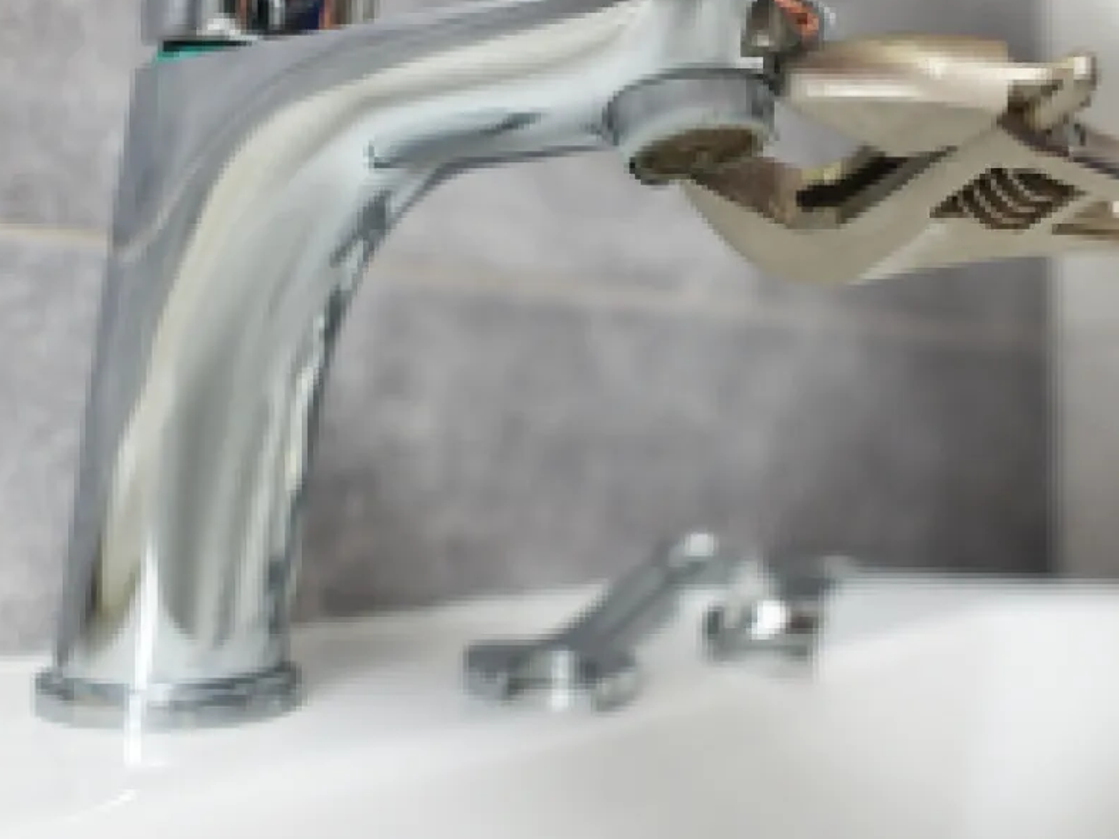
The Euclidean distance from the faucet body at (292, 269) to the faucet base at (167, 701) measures 83mm.
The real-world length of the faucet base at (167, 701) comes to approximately 48mm.
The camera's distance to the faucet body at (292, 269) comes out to 368mm.
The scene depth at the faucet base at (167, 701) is 381mm.
